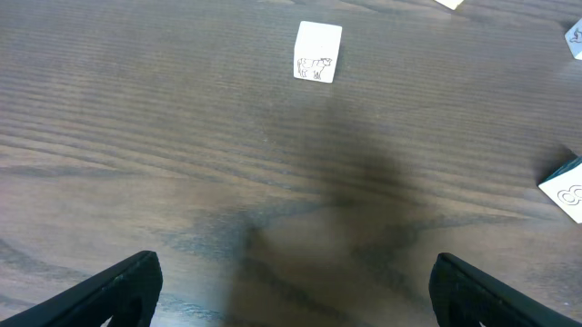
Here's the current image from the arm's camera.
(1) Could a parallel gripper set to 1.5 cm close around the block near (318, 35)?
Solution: no
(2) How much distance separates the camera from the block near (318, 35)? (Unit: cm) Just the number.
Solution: 21.0
